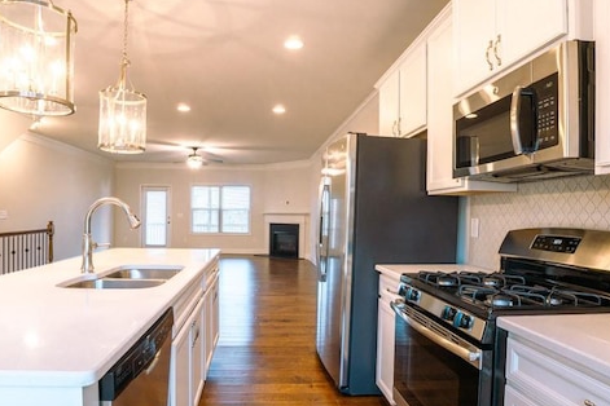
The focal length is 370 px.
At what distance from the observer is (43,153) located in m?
6.52

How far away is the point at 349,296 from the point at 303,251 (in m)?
7.43

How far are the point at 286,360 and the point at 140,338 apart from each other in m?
2.24

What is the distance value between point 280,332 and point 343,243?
65.9 inches

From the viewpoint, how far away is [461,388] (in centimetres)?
141

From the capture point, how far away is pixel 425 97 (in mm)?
2510

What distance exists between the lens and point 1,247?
17.5 ft

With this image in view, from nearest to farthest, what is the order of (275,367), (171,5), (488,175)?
(488,175)
(171,5)
(275,367)

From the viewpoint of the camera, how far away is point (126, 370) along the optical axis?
906mm

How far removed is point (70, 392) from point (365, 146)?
2.09 m

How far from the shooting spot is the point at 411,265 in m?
2.47

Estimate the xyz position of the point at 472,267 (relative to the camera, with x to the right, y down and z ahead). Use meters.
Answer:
(1.07, 0.42, 2.46)

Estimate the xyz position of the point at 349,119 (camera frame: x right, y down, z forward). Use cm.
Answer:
(61, -118, 543)

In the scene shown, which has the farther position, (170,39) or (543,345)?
(170,39)

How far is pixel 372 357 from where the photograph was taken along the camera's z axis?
2.49m

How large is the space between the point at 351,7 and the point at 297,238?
784 cm

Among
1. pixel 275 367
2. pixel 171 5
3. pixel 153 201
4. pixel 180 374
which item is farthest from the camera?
pixel 153 201

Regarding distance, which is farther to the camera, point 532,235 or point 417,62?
point 417,62

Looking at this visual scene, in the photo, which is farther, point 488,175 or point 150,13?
point 150,13

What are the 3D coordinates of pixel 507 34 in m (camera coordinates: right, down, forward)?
(0.83, -0.70, 1.65)

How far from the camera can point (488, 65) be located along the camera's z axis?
1.77 m

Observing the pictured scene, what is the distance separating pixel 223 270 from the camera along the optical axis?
23.8 feet

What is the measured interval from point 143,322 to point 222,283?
5065mm
